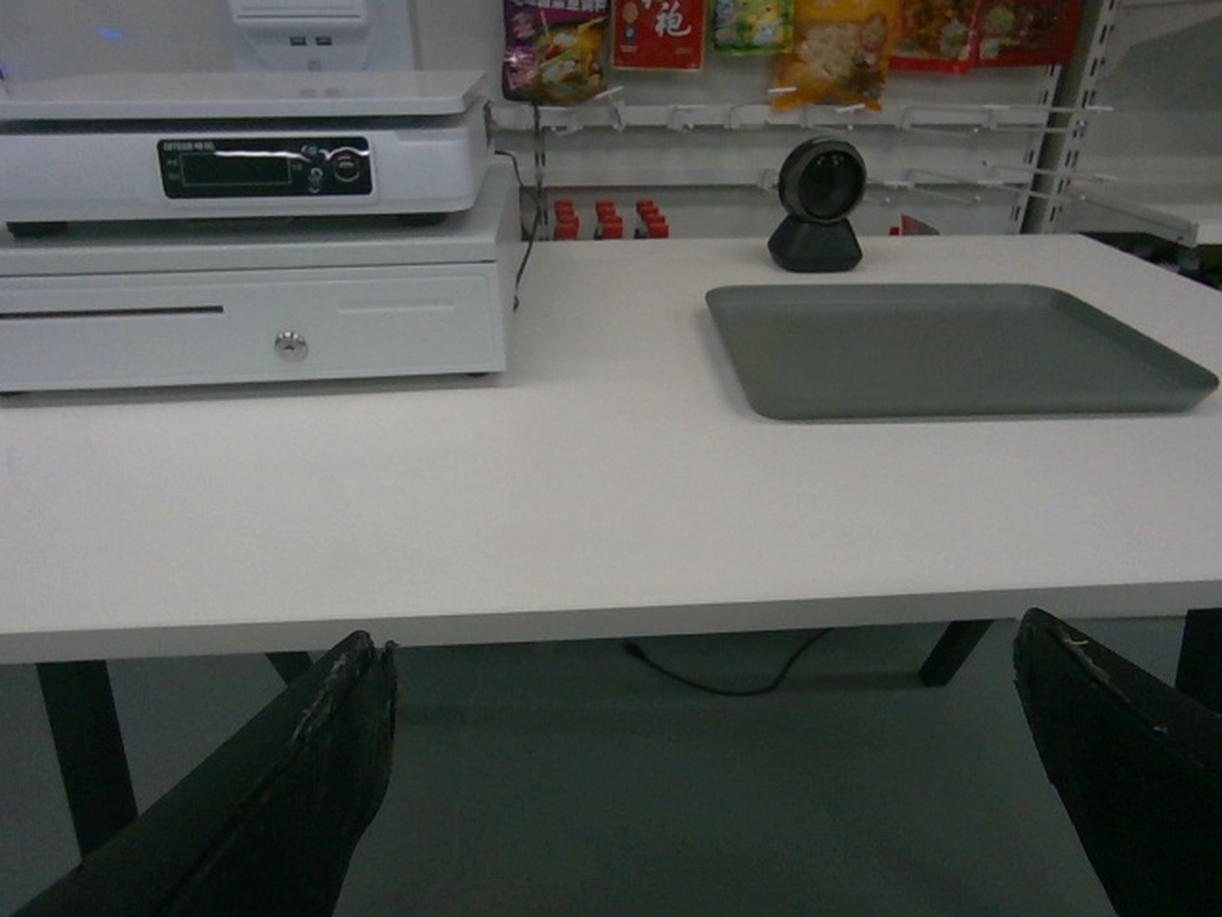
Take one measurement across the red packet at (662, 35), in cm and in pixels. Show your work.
Physical size ≈ 14.4 cm
Opposite edges: (613, 35), (703, 35)
Size in the image = 703 - 613 = 90 px
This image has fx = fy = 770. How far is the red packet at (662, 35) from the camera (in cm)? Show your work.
Distance = focal length × physical size / size in the image = 770 × 14.4 / 90 = 123.2 cm
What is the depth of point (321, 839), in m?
0.082
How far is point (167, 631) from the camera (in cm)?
35.4
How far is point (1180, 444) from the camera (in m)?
0.510
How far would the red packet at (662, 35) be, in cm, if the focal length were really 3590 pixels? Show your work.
Distance = focal length × physical size / size in the image = 3590 × 14.4 / 90 = 574.4 cm
